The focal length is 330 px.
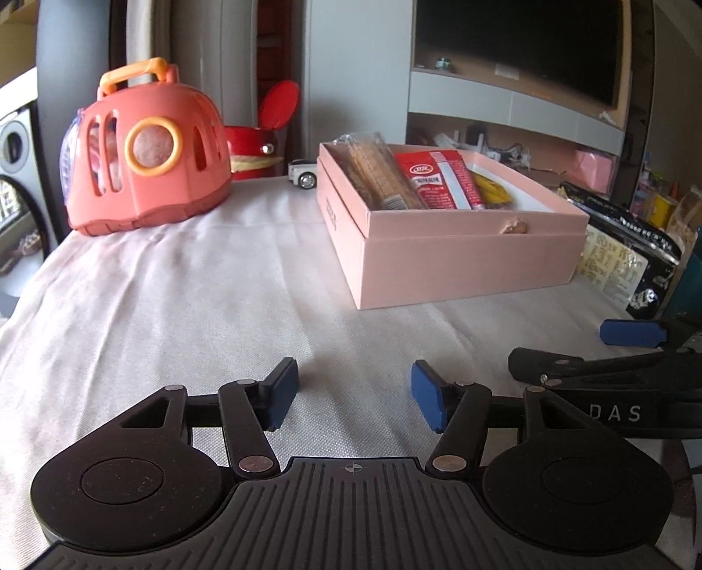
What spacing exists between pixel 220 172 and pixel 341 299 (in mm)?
214

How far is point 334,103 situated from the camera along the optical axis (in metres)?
1.217

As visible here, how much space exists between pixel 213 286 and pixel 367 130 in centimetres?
129.9

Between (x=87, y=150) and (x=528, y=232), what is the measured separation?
1.316ft

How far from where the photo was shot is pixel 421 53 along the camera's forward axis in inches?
48.30

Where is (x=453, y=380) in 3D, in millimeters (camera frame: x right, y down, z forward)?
(53, 48, 165)

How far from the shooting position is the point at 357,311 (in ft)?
0.685

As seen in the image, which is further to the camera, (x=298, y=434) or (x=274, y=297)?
(x=274, y=297)

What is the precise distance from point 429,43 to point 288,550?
5.624 ft

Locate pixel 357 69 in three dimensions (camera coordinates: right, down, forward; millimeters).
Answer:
(20, -915, 1142)

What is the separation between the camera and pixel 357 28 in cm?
103.1

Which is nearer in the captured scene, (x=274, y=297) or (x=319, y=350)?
(x=319, y=350)

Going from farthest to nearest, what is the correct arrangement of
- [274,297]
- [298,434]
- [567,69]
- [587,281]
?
[567,69], [587,281], [274,297], [298,434]

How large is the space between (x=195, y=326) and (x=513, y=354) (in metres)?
0.190

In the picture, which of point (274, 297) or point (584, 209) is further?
point (584, 209)

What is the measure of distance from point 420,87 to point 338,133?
1.420 feet

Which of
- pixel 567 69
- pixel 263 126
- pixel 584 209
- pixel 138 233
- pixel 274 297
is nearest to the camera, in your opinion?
pixel 274 297

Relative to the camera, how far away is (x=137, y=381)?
0.488 feet

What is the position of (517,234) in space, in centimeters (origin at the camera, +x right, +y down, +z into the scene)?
(11.3, -3.8, 20.4)

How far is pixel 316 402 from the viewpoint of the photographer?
0.151 meters

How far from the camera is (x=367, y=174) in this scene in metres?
0.260

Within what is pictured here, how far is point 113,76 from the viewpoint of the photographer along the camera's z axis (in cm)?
22.4

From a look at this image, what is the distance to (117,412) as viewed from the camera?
13.0cm
